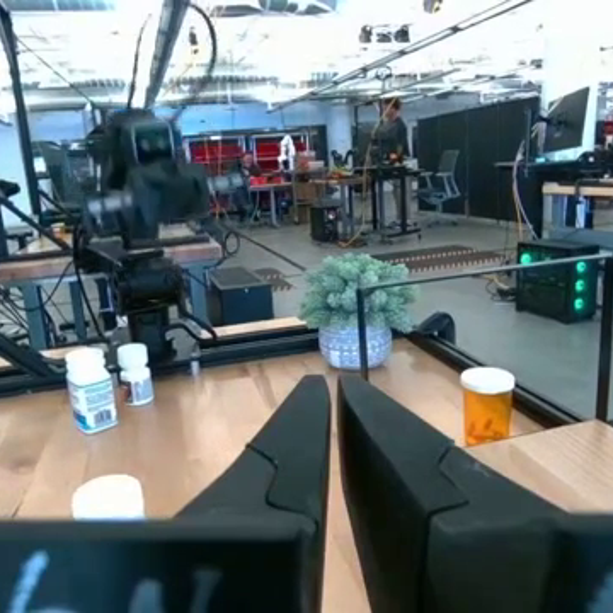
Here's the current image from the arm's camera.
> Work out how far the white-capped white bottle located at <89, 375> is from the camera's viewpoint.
58.0 cm
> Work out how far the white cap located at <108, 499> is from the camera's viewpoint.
31.2 cm
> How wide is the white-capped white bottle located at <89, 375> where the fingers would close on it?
4.3 cm
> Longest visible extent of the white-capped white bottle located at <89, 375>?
9.2 cm
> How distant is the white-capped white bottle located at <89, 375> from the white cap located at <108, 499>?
29.0 cm
